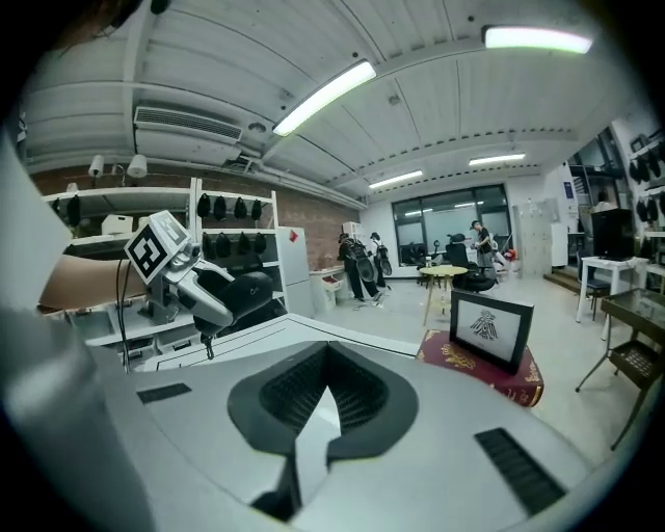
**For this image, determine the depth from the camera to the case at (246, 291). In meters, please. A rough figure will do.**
0.20

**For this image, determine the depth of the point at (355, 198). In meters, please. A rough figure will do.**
4.79

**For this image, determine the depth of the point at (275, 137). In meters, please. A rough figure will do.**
1.85

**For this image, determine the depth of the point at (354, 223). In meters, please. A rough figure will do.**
4.37

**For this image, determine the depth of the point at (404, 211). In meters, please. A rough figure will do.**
4.31

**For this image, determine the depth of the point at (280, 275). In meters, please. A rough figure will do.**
2.01

